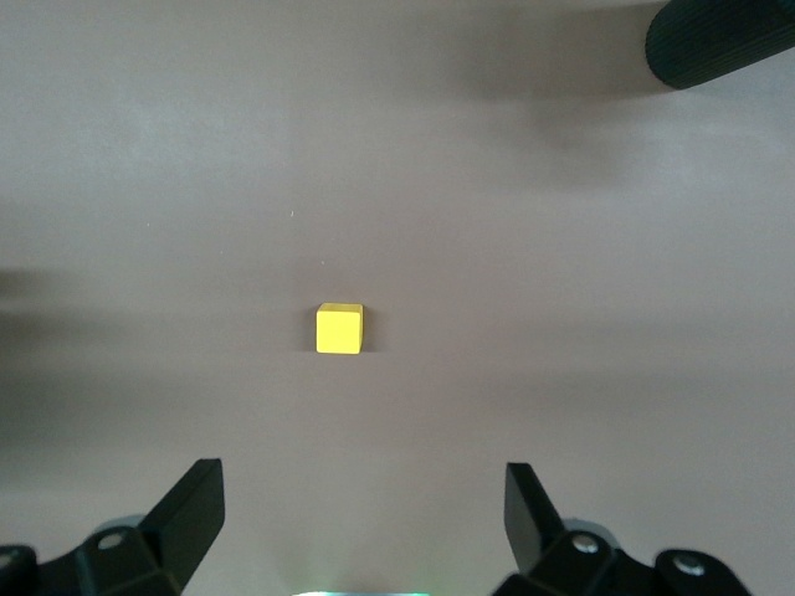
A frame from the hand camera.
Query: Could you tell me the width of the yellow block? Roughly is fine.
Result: 2 in
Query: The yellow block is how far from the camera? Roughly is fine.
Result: 21 in
